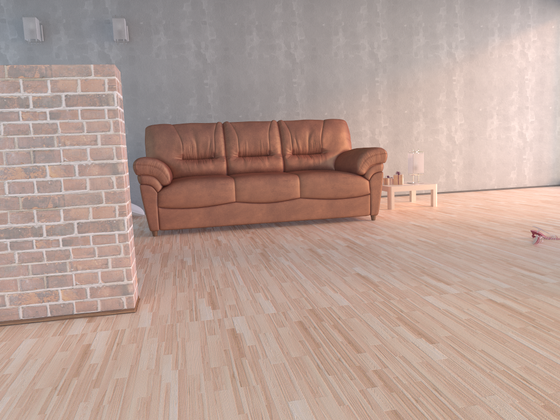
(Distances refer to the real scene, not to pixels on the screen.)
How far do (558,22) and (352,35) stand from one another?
287 cm

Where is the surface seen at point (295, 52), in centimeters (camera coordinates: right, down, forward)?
(19, -188, 577)

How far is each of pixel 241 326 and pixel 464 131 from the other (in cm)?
532

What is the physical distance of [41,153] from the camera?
1975mm

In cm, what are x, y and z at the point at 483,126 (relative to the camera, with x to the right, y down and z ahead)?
(268, -110, 638)

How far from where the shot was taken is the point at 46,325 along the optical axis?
6.58 feet

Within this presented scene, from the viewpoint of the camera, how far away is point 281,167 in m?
4.73

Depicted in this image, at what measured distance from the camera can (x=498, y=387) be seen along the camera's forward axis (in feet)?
4.47

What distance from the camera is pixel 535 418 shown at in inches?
47.5

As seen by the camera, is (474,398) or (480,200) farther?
(480,200)

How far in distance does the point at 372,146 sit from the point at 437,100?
1.05 metres

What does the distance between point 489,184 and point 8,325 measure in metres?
6.01

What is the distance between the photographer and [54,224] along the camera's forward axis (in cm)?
202

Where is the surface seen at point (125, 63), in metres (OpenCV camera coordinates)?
(-1.72, -1.64, 5.41)

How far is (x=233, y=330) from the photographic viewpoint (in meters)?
1.87

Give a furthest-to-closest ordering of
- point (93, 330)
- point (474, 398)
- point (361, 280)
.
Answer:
point (361, 280) > point (93, 330) > point (474, 398)

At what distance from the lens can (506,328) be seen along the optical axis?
1780 millimetres

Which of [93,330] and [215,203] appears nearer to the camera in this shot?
[93,330]

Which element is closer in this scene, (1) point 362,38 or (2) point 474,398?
(2) point 474,398

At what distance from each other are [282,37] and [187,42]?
1.11 meters

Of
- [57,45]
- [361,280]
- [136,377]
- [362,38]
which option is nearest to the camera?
[136,377]

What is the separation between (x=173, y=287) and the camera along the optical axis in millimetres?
2492

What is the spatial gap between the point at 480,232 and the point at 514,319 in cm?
186
